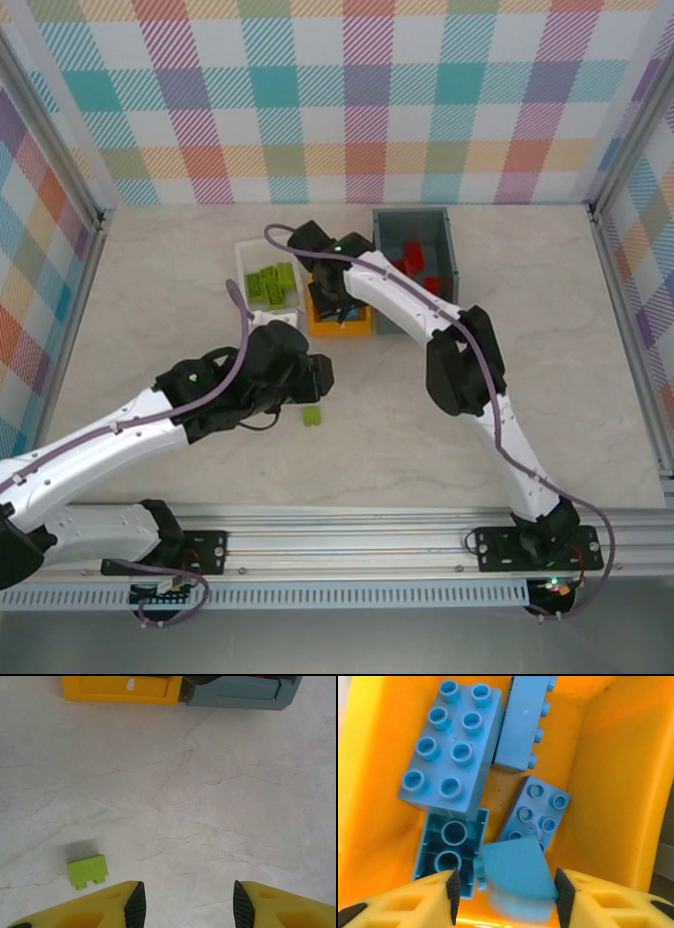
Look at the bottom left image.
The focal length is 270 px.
Should the end effector go left or right so it's aligned with the green brick @ (87,871)?
a: left b: right
Answer:
a
How far must you still advance to be level with the green brick @ (87,871)?
a: 6 cm b: 11 cm
Answer:
b
